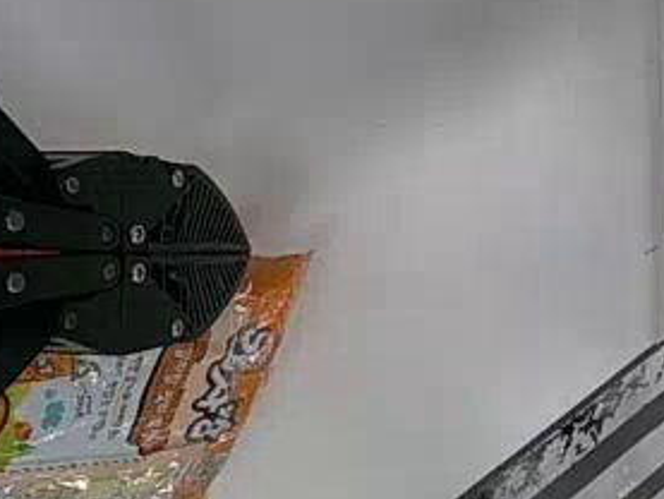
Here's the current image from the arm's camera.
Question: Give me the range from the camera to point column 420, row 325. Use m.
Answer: 0.343m

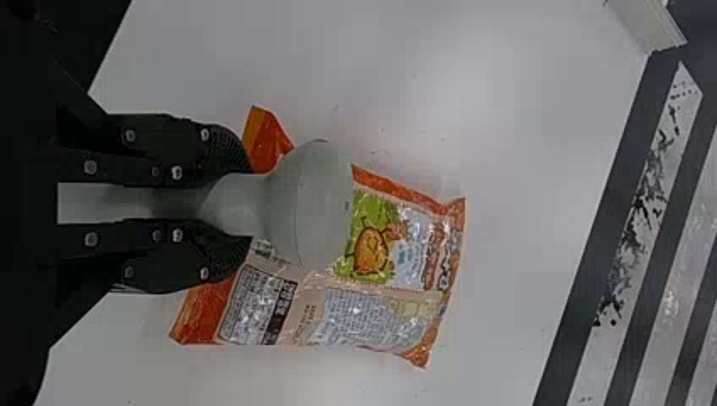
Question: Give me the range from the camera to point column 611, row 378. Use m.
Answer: 2.191m

